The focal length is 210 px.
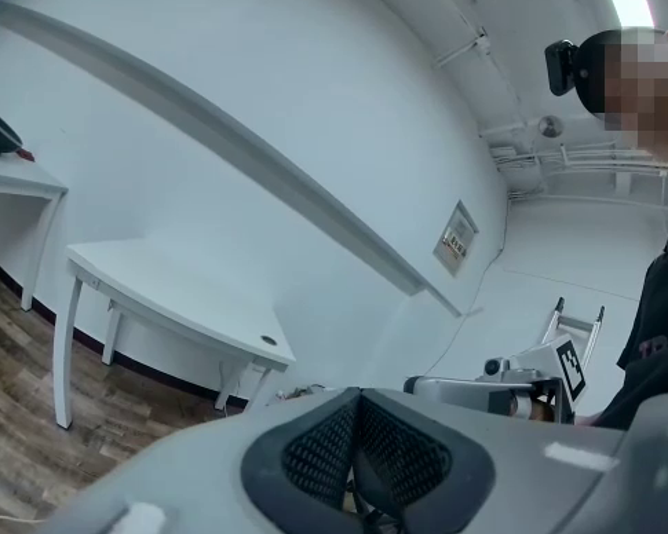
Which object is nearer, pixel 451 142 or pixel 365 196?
pixel 365 196

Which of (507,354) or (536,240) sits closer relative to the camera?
(507,354)

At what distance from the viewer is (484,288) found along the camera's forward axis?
1.795 meters

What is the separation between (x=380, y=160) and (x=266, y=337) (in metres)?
1.146

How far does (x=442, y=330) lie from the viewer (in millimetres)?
1750

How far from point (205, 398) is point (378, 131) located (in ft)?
6.411

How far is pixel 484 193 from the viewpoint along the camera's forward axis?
1.683 m

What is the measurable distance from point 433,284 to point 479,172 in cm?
119.5

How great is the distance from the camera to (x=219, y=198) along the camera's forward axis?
101.3cm

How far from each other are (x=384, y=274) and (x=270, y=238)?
82.7 cm

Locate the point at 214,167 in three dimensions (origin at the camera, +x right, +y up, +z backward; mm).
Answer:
(-624, 523, -978)

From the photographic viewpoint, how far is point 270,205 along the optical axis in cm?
112.3

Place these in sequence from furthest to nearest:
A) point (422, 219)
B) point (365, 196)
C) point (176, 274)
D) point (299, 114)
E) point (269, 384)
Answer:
point (422, 219)
point (365, 196)
point (299, 114)
point (176, 274)
point (269, 384)

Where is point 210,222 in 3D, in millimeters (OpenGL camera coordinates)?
(-641, 238, -1010)

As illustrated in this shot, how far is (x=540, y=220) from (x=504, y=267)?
2.310ft

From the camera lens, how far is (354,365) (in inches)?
58.87

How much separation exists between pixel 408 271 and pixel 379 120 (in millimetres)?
1075

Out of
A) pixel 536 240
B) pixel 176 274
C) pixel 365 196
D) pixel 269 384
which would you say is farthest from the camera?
pixel 536 240

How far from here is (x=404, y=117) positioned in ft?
3.982

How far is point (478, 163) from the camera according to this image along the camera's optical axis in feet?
5.229

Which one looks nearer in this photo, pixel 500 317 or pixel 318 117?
pixel 318 117

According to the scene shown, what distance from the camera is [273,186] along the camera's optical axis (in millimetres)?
1115

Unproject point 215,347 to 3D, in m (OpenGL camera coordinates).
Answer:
(-0.366, -0.238, -0.571)
